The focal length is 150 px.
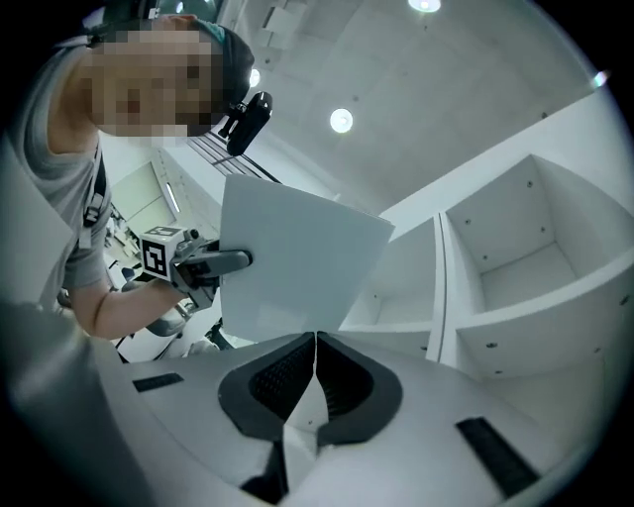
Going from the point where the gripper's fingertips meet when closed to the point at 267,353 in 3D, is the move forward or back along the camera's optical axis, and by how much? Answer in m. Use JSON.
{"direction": "back", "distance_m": 0.034}

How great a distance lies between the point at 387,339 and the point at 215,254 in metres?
0.305

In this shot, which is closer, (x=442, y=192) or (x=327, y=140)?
(x=442, y=192)

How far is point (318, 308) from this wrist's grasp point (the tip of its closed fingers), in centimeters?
16.1

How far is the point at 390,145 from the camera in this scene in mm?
2751

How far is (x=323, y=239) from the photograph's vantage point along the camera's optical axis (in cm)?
20.7

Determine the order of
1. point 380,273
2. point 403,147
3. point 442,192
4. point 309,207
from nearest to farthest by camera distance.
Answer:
point 309,207 < point 380,273 < point 442,192 < point 403,147

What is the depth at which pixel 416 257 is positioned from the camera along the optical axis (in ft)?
1.421

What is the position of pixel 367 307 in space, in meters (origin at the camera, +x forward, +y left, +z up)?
(0.602, -0.216, -0.211)

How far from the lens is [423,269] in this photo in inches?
17.35

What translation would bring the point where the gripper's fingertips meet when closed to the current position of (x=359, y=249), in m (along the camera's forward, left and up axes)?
(0.111, -0.071, 0.067)

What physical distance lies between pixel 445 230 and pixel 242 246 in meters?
0.384

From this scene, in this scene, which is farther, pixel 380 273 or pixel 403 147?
pixel 403 147

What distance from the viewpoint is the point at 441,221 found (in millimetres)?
285

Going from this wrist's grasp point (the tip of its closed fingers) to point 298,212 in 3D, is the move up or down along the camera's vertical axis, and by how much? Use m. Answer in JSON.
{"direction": "up", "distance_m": 0.113}

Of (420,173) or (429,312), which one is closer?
(429,312)

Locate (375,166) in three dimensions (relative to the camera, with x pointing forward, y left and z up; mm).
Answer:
(3246, -1491, 2287)

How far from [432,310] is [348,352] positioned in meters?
0.488

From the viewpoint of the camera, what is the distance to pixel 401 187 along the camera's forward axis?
334.8cm

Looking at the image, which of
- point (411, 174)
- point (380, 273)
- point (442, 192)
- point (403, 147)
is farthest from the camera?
point (411, 174)

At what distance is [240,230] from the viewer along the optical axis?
193 mm

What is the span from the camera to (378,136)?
271.9 centimetres

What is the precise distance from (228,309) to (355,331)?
25.3cm

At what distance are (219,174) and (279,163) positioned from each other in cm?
162.6

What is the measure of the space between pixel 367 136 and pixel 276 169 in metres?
2.279

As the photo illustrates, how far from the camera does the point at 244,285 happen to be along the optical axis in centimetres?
23.0

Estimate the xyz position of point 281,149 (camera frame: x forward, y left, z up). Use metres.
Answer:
(3.544, 0.955, 3.032)
